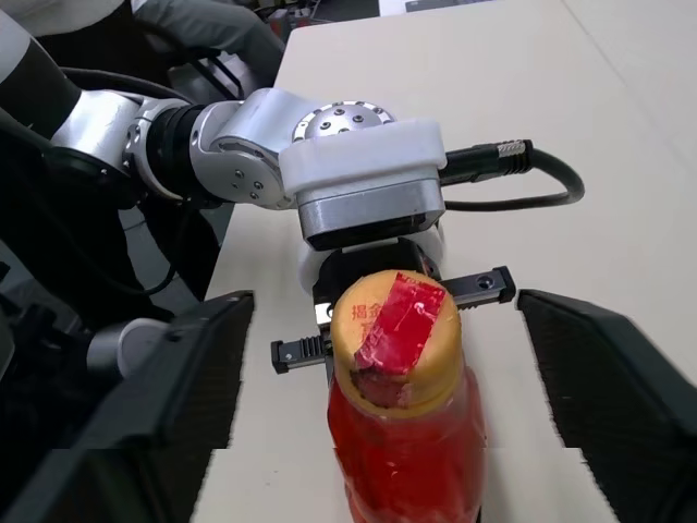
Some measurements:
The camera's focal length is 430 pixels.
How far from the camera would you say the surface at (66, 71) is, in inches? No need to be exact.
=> 12 inches
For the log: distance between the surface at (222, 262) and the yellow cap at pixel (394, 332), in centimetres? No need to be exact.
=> 29 centimetres
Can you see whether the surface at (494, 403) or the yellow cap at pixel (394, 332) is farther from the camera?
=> The surface at (494, 403)
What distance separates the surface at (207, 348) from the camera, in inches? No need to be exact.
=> 3 inches
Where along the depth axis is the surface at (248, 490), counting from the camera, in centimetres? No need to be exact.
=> 25 centimetres
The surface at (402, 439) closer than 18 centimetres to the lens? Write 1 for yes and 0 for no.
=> 1
